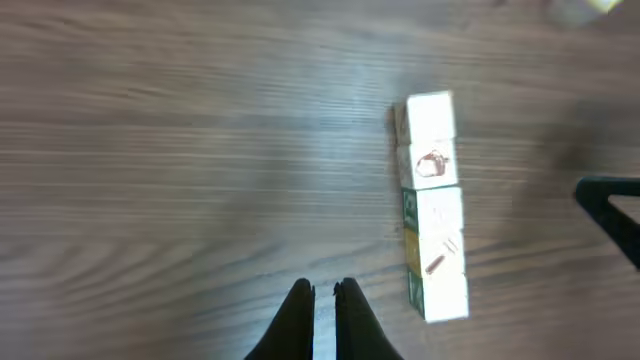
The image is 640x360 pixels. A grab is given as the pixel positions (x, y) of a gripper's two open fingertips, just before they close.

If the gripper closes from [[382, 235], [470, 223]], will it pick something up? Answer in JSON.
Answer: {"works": true}

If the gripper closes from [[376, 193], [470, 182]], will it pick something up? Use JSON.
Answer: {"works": true}

